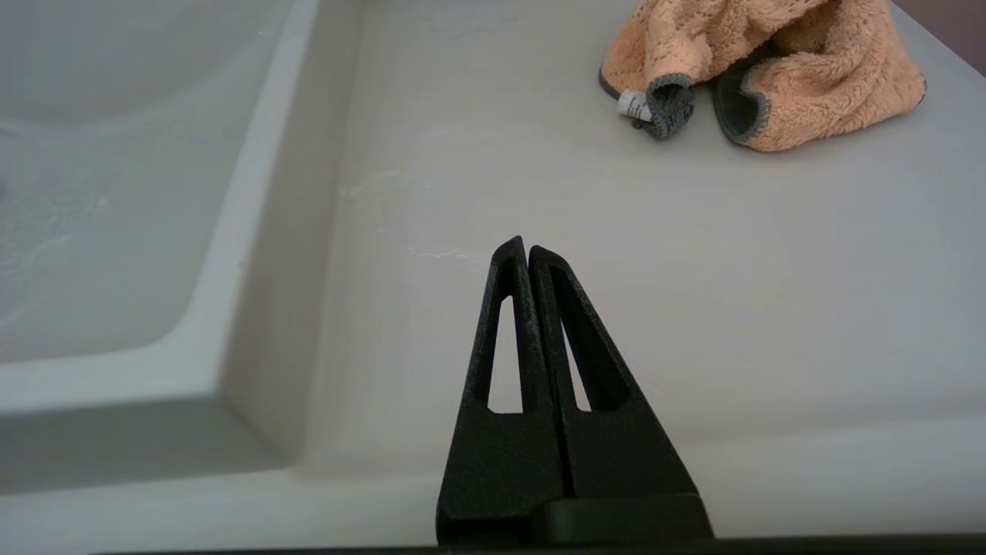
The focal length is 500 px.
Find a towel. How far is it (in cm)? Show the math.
Position in the image: (770, 70)
Opposite edges: (600, 76), (923, 76)
Span in the image = 923 - 600 = 323 px
Physical span ≈ 16.8 cm
Depth = focal length × physical span / span in the image = 500 × 16.8 / 323 = 26.0 cm
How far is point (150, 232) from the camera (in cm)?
28.7
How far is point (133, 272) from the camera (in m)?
0.269
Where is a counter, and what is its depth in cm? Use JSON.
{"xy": [577, 192], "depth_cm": 25.5}
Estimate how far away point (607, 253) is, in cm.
23.2
